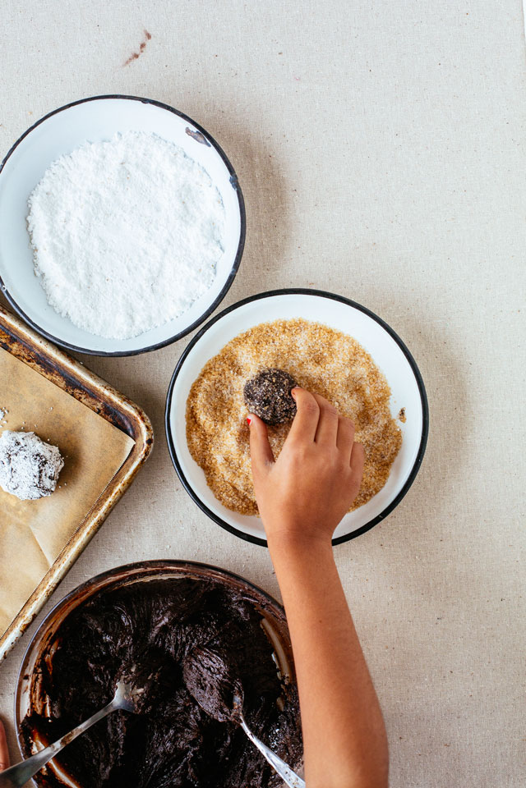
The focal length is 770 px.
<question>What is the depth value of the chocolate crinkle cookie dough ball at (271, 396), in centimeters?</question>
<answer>52cm</answer>
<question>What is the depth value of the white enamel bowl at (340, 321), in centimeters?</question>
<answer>55cm</answer>
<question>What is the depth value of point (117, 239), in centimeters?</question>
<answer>54cm</answer>
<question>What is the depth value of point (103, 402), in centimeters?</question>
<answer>56cm</answer>
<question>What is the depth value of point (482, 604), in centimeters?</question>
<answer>58cm</answer>
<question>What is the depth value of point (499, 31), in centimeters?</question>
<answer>58cm</answer>
